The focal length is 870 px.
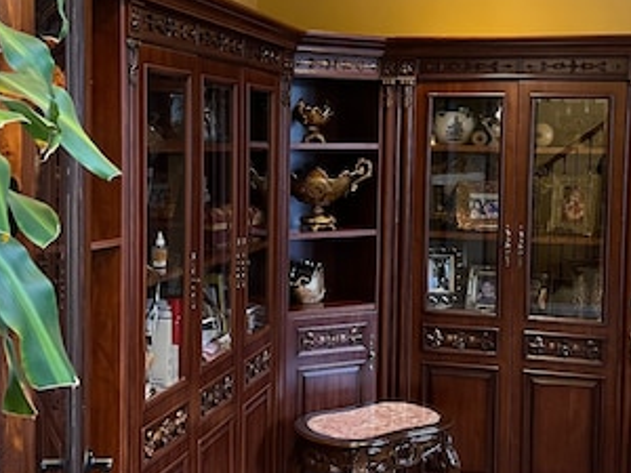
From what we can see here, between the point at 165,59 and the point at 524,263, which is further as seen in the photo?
the point at 524,263

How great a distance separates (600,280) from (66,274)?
258 centimetres

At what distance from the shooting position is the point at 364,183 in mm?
3790

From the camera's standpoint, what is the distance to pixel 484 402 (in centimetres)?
377

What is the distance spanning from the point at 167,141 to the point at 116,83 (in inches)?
13.1

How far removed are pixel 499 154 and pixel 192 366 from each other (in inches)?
65.3

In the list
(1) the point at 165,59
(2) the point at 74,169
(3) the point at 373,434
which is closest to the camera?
(2) the point at 74,169

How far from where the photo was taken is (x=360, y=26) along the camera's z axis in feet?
13.5

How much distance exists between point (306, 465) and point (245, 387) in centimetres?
47

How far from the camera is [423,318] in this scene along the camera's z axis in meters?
3.82

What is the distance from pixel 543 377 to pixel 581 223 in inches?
26.5

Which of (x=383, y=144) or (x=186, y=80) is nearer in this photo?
(x=186, y=80)

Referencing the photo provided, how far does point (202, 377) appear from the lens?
2.85 metres

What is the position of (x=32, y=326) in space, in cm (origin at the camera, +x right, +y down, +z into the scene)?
(-28, 9, 89)

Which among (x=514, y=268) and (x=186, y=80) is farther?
(x=514, y=268)

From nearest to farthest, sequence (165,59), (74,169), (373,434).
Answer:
(74,169) < (165,59) < (373,434)

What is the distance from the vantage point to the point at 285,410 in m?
3.57

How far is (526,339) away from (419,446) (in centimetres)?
67

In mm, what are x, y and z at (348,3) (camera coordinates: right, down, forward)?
(158, -1130, 4137)

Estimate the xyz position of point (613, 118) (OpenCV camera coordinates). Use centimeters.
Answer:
(122, -48, 347)

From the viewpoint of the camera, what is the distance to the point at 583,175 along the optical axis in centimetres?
358

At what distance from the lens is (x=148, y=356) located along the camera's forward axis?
2.55 metres

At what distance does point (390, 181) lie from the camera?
375 centimetres
